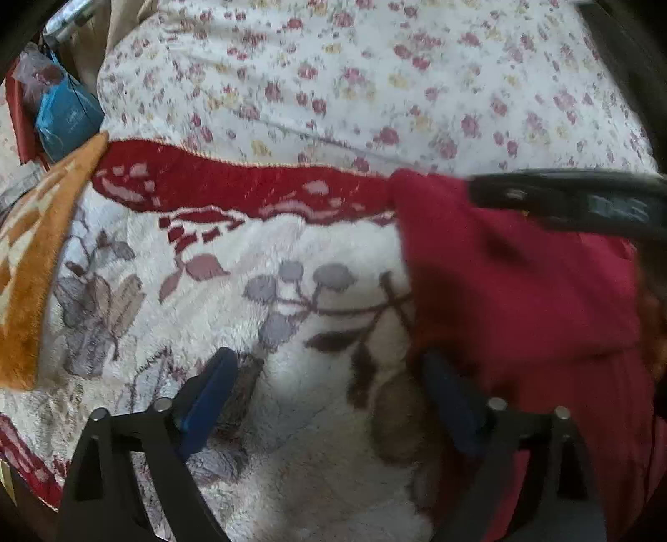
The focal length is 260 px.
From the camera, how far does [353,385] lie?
126mm

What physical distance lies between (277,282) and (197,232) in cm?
14.8

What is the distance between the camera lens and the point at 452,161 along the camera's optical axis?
0.281m

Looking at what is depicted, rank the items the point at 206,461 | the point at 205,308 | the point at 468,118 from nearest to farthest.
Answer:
1. the point at 206,461
2. the point at 205,308
3. the point at 468,118

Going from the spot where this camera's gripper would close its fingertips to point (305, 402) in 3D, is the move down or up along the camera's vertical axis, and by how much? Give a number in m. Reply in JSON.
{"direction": "down", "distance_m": 0.029}

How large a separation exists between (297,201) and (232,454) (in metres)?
0.212

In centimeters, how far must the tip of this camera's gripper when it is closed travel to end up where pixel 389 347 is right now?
3.4

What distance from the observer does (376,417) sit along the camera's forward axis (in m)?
0.112

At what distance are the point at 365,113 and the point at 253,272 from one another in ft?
0.810

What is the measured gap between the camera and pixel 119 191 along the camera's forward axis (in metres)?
0.220

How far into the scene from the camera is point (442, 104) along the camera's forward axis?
24.6cm

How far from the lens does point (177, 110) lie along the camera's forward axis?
0.296 meters

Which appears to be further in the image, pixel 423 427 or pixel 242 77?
pixel 242 77

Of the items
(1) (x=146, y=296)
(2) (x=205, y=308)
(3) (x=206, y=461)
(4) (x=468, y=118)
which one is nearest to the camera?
(3) (x=206, y=461)

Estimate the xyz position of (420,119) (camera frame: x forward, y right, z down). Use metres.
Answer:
(0.261, 0.113, -0.201)

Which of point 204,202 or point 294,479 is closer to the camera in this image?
point 294,479

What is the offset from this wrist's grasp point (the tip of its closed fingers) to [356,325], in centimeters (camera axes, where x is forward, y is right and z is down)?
(1.9, 1.6, -0.7)

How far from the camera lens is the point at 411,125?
268 mm

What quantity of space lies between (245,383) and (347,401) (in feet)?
0.183

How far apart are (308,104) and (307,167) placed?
0.293 ft

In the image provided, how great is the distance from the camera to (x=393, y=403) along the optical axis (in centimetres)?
11.5

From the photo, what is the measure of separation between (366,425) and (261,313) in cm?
9.1

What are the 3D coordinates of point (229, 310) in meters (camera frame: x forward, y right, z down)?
(0.159, -0.066, 0.020)

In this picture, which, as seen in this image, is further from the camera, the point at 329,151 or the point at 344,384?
the point at 329,151

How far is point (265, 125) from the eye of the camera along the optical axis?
296mm

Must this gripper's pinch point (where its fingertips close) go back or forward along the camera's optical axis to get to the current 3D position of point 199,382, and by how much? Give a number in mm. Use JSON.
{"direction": "back", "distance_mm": 46}

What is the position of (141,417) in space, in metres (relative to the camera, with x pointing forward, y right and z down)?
(0.060, -0.064, 0.047)
